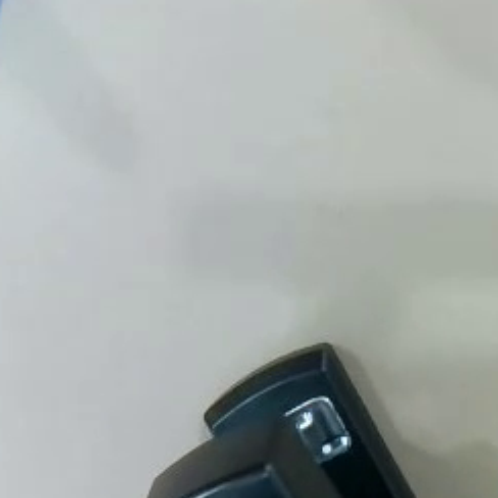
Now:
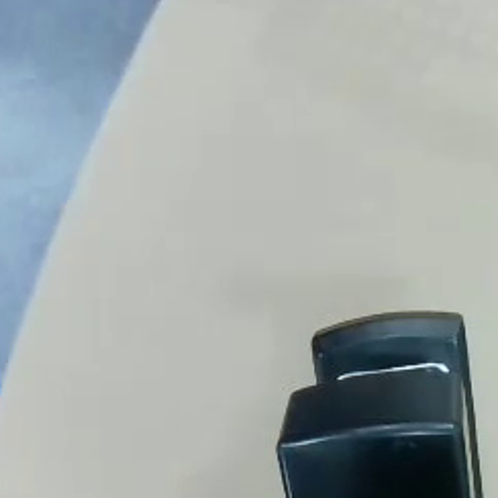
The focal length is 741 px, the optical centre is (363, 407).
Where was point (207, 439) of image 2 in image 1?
out of view
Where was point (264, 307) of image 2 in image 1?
[378, 345]
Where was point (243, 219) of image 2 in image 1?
[315, 149]
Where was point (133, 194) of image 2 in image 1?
[73, 123]
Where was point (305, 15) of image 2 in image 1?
out of view
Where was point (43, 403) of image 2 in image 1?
out of view
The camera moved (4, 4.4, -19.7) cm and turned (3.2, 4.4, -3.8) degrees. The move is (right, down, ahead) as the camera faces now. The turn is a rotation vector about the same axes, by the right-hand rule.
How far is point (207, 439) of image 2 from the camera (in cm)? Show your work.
Match in image 1: out of view, so can't triangulate
Depth by eye ≈ 36.8 cm
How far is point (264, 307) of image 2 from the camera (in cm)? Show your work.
Match in image 1: (378, 345)
Lens distortion: small
Without the rotation = (378, 345) rotated by (-3.2, -4.4, 3.8) degrees = (324, 386)
Shift in y = 386 - 307 = 79 px
Pixels from centre = 386 - 407 = -21 px
Depth = (focal length × move down - pixels from centre × move ahead) / shift = (741 × 4.4 - (-21) × (-19.7)) / 79 = (3260.4 - 413.7) / 79 = 2846.7 / 79 = 36.0 cm
